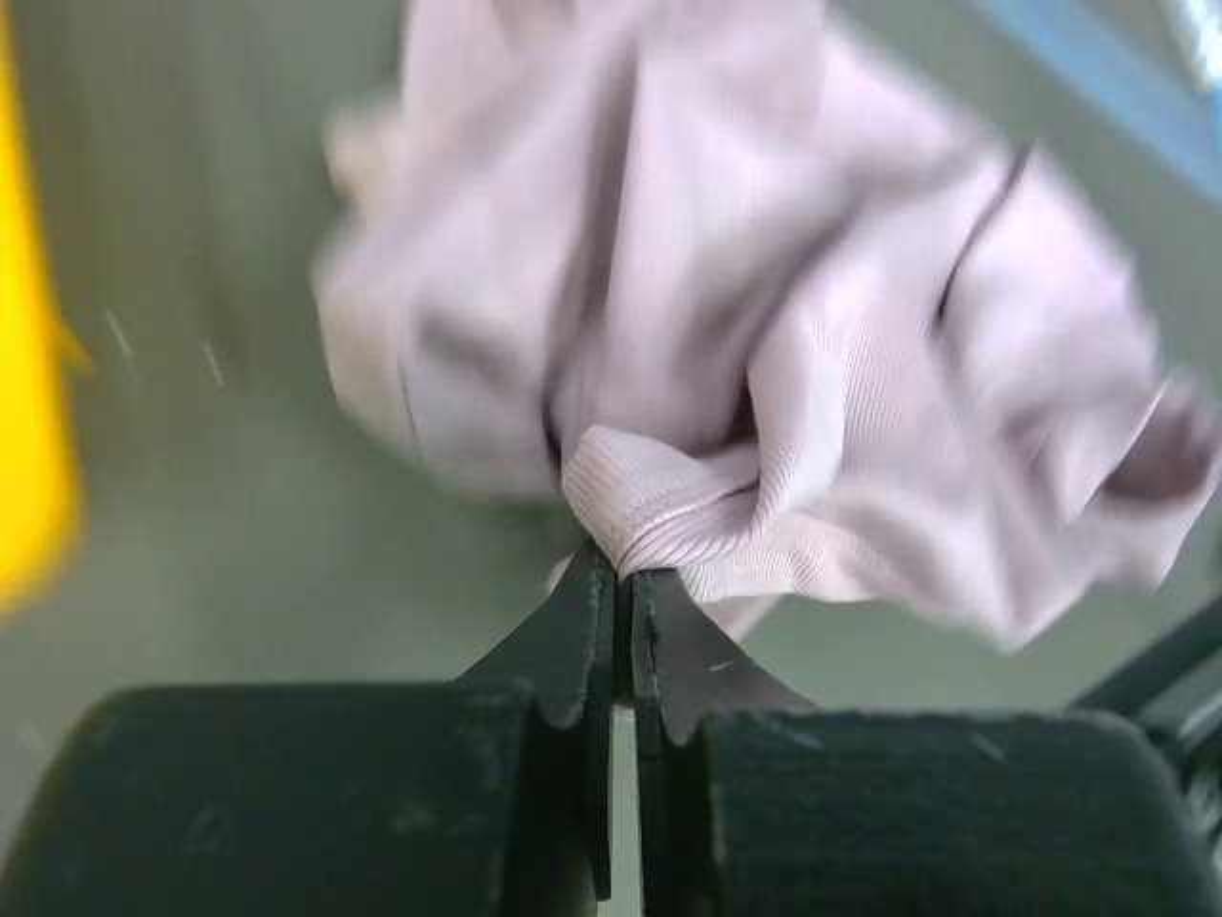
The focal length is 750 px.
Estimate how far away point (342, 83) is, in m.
0.20
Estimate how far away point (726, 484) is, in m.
0.14
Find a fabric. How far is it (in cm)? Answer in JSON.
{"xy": [676, 266], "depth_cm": 17.8}
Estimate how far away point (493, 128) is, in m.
0.18
